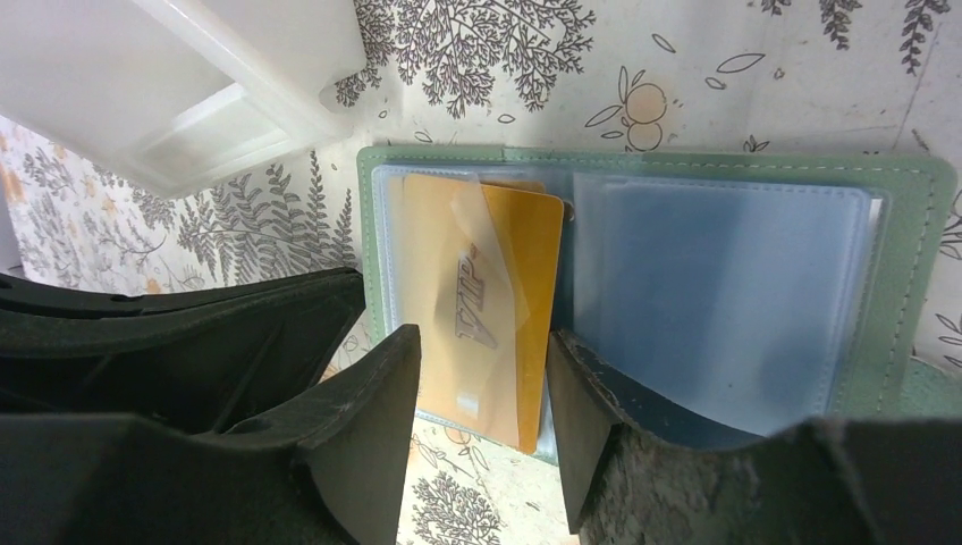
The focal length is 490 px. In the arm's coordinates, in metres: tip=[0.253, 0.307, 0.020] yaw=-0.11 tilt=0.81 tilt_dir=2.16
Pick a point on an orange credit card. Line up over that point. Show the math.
Orange credit card: at (488, 308)
Where the gripper would land: (490, 333)
Error right in the picture ~ -0.001 m
Error up in the picture ~ 0.009 m
Picture right, in the arm's axes = (cos(yaw), sin(yaw)) = (cos(-0.11), sin(-0.11)) = (0.994, -0.110)
Picture up, in the arm's axes = (-sin(yaw), cos(yaw)) = (0.110, 0.994)
Move = error right * picture right + error up * picture up = -0.001 * (0.994, -0.110) + 0.009 * (0.110, 0.994) = (0.000, 0.009) m
Target = tip + move = (0.253, 0.307) + (0.000, 0.009) = (0.253, 0.316) m
Length of the move = sqrt(0.000**2 + 0.009**2) = 0.009 m
Lined up to begin with (within 0.02 m)? 0.009 < 0.02, so yes
